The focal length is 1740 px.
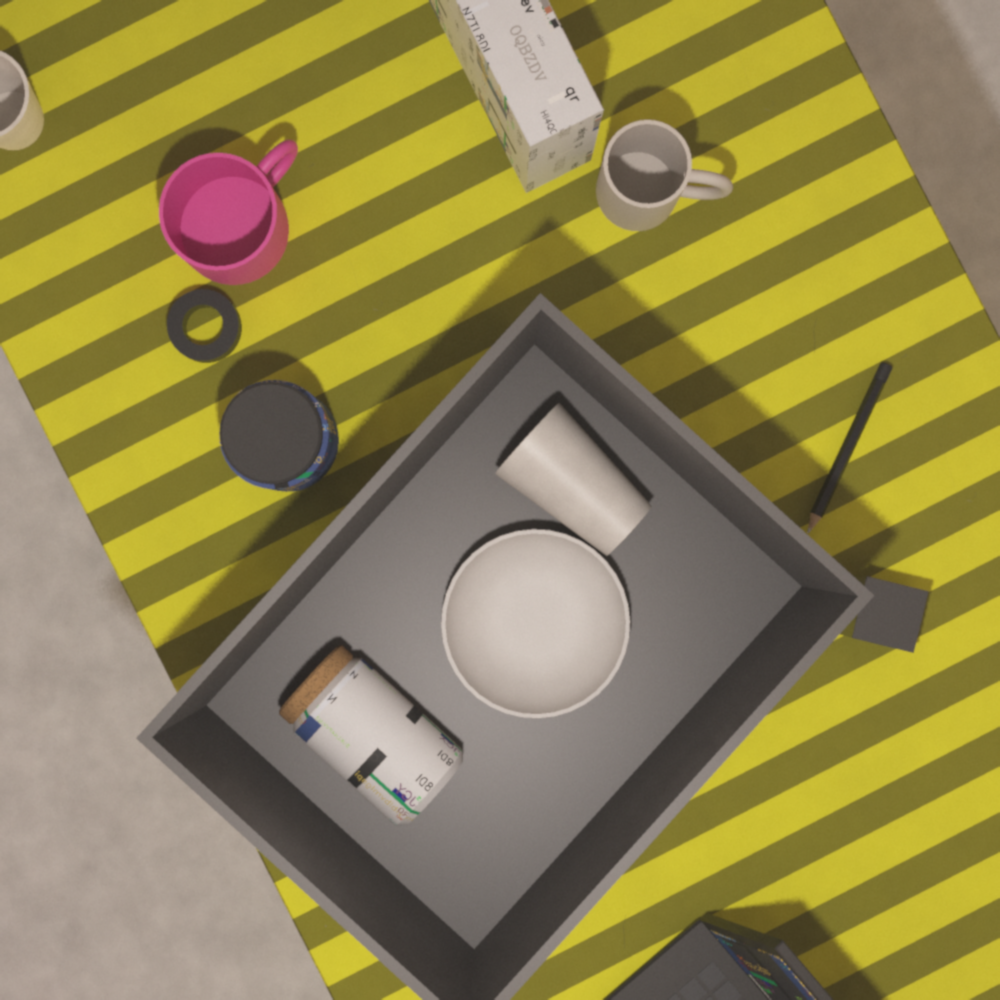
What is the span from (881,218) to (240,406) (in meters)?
0.529

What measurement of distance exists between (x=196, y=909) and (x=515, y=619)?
0.860m

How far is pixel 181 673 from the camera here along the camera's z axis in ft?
4.517

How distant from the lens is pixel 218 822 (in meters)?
2.046

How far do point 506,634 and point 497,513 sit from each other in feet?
0.314

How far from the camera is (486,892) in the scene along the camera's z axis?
137.1 centimetres

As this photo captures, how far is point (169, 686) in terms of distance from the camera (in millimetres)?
2049

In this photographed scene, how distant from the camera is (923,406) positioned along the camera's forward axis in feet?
4.531

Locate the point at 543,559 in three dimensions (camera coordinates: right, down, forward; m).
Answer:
(0.034, 0.047, 1.365)

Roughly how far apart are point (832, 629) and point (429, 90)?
1.792ft

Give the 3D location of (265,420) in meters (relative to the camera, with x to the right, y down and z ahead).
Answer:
(-0.171, -0.058, 1.270)

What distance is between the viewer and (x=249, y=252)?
4.524 ft

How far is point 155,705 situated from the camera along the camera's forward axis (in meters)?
2.049

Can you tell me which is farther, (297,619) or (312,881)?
(297,619)

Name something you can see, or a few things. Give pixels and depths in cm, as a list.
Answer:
- pencil (849, 444): 137.1 cm
- bowl (535, 623): 137.1 cm

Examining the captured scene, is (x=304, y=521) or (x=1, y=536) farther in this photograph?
(x=1, y=536)

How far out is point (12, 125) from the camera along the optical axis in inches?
51.26
